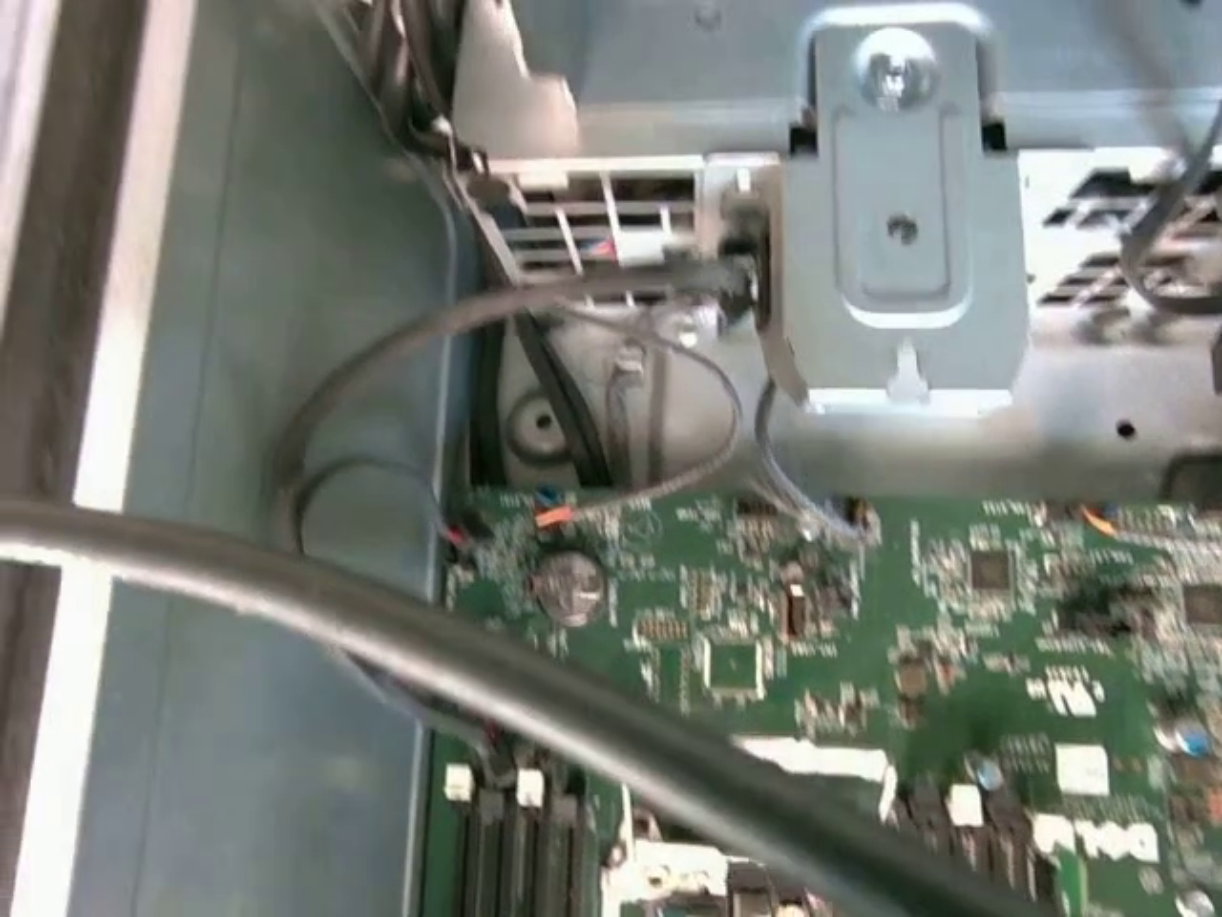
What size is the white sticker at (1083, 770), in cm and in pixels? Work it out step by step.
Physical size ≈ 1.4 cm
Edges: (1056, 770), (1108, 770)
Apparent size = 1108 - 1056 = 52 px
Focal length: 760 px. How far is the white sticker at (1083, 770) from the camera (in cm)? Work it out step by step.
Depth = focal length * physical size / apparent size = 760 * 1.4 / 52 = 20.5 cm
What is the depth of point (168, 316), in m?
0.109
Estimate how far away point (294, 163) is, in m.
0.146
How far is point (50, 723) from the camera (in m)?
0.094
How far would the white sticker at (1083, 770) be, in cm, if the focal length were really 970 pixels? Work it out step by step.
Depth = focal length * physical size / apparent size = 970 * 1.4 / 52 = 26.1 cm
